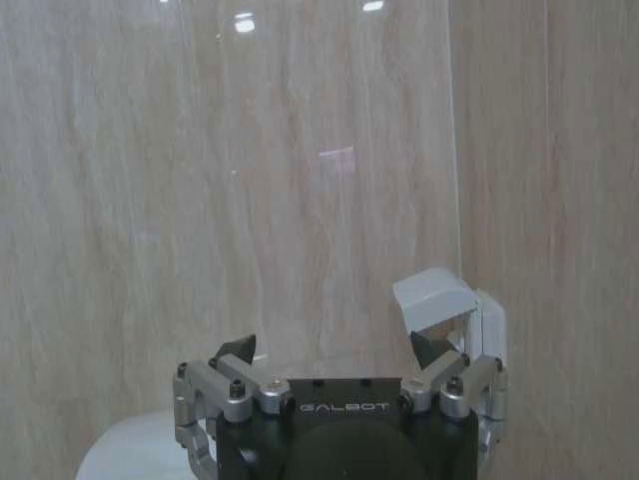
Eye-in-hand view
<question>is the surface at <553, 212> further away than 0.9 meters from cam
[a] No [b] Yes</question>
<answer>a</answer>
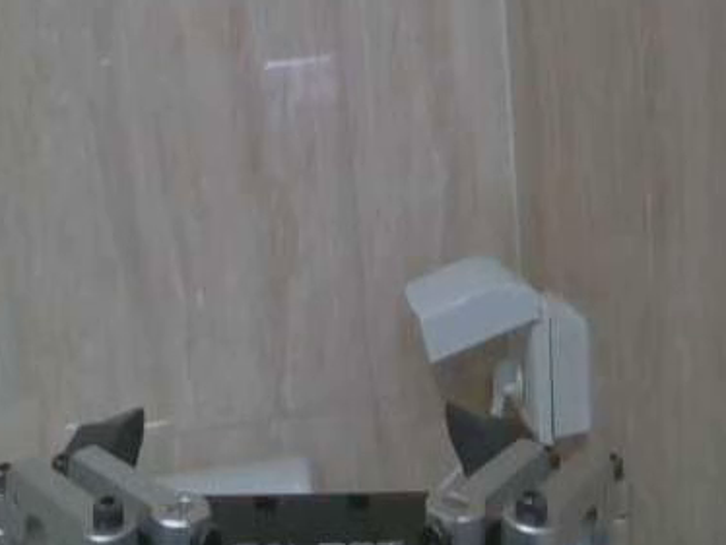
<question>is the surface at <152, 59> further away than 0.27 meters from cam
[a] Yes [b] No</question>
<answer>a</answer>
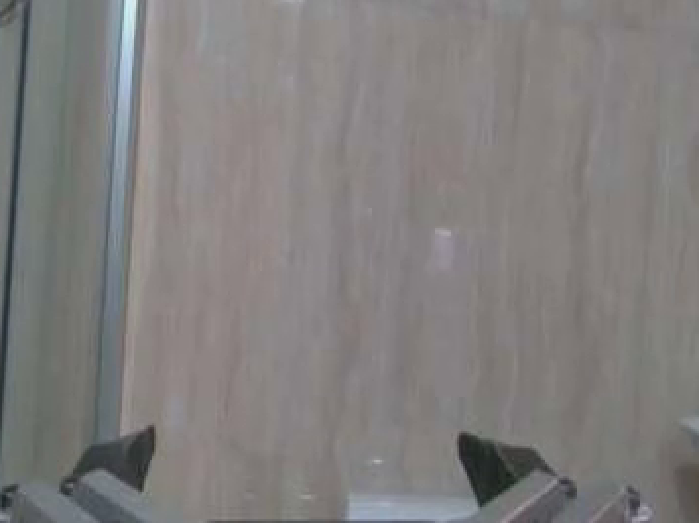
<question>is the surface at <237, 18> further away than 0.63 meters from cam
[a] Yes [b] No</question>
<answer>a</answer>
